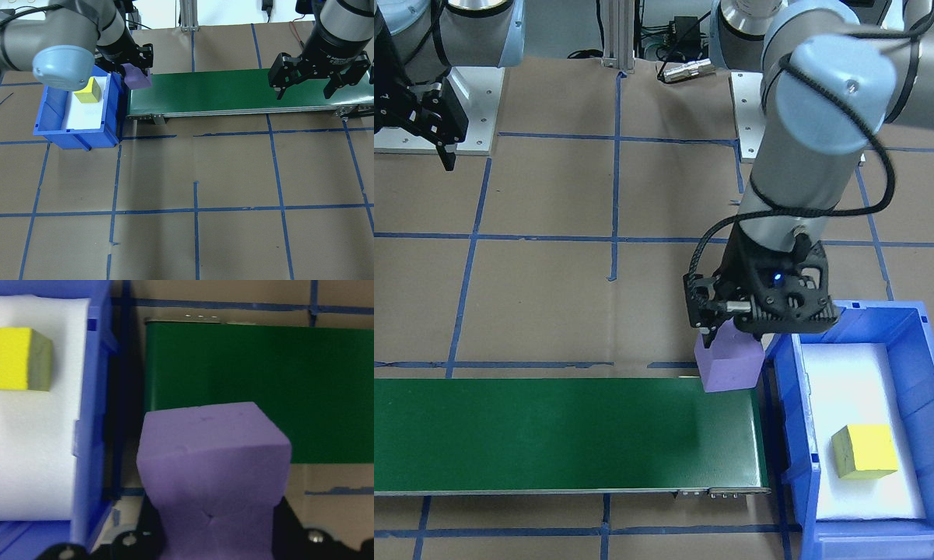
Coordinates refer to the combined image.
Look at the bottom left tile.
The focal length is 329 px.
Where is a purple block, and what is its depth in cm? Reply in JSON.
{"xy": [212, 460], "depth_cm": 13.0}
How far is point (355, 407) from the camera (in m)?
0.353
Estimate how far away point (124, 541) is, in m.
0.109
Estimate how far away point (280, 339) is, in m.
0.351
